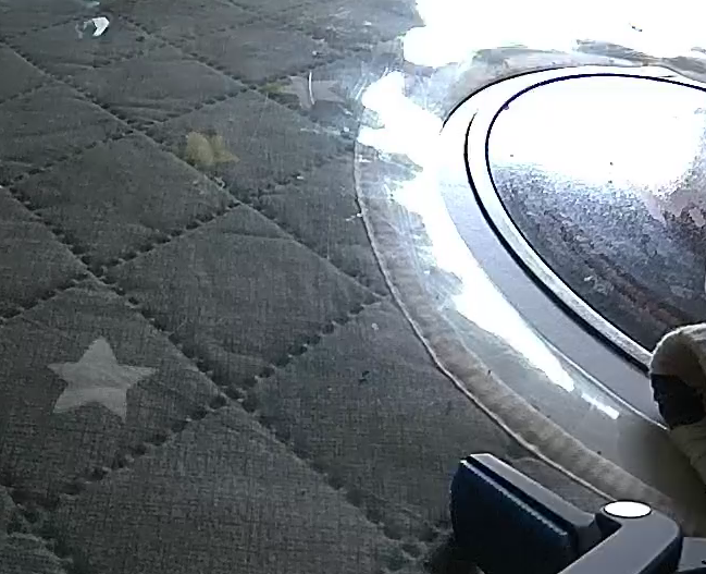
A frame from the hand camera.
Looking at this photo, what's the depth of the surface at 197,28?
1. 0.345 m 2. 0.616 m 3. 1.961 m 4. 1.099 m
1
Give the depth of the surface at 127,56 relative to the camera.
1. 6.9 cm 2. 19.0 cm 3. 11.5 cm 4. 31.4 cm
4
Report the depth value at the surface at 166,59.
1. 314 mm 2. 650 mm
1
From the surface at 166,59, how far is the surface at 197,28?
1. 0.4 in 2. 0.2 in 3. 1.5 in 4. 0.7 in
3
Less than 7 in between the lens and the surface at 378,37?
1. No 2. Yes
1
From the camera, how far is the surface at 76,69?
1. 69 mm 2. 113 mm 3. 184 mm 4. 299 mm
4
